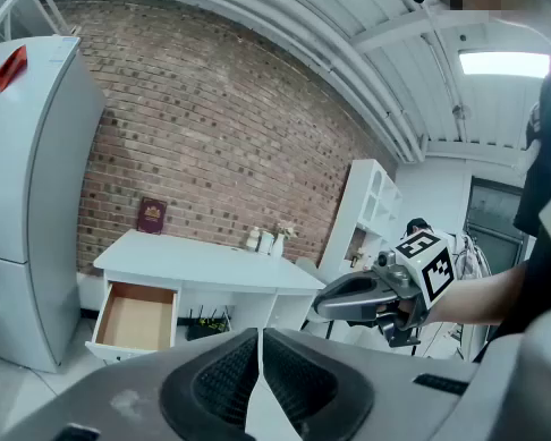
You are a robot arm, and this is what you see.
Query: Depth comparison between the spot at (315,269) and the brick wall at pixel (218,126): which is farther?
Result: spot at (315,269)
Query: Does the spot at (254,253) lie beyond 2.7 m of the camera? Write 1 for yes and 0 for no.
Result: 0
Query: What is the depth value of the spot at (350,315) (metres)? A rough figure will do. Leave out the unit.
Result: 0.2
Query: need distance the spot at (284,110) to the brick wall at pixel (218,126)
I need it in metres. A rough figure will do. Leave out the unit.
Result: 0.6
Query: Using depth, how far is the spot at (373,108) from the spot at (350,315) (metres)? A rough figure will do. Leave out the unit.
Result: 2.2
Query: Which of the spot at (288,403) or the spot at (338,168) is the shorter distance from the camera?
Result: spot at (288,403)
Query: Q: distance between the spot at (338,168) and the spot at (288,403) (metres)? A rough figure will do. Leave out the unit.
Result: 1.9
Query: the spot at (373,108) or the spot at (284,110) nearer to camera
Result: spot at (284,110)
